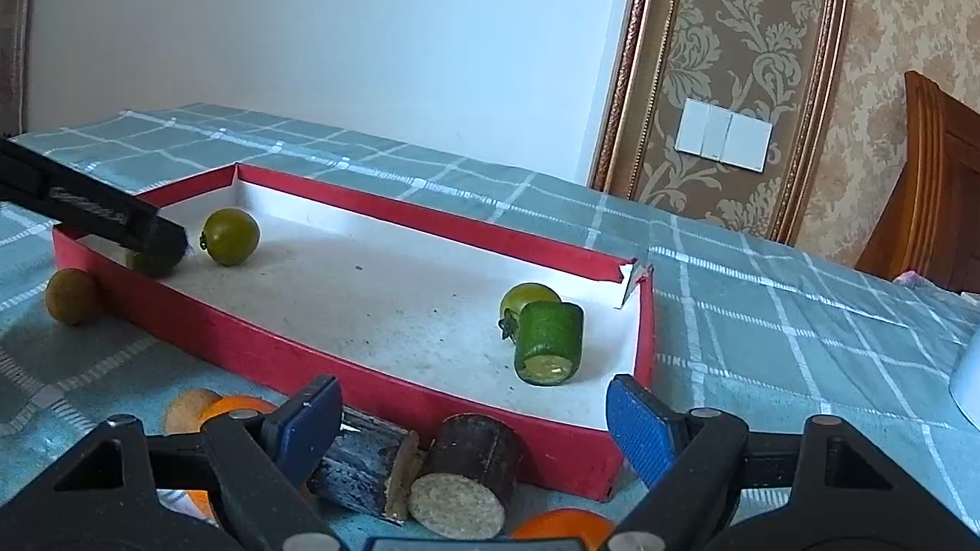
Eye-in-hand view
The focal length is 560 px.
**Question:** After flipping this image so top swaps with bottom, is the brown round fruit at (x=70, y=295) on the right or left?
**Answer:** left

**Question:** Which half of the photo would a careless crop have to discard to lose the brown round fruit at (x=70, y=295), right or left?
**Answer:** left

